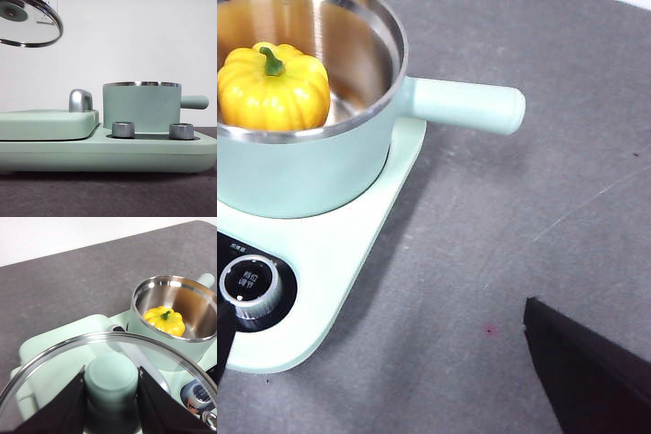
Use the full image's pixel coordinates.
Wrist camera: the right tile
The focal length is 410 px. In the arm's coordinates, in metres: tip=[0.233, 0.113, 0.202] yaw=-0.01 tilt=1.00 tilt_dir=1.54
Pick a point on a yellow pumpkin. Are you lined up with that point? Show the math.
Yellow pumpkin: pixel (272, 88)
Going straight down, the gripper lands at: (369, 421)
Offset right in the image ≈ -0.072 m
Offset up in the image ≈ 0.179 m
Image right, in the arm's axes = (cos(yaw), sin(yaw)) = (cos(-0.01), sin(-0.01)) = (1.000, -0.010)
Image up, in the arm's axes = (-sin(yaw), cos(yaw)) = (0.010, 1.000)
Move = offset right × image right + offset up × image up = -0.072 × (1.000, -0.010) + 0.179 × (0.010, 1.000) = (-0.070, 0.180) m
Goal = tip + move = (0.233, 0.113) + (-0.070, 0.180) = (0.163, 0.293) m
Length of the move = √((-0.070)² + 0.180²) = 0.193 m
Lined up (within 0.02 m)? 0.193 ≥ 0.02, so no
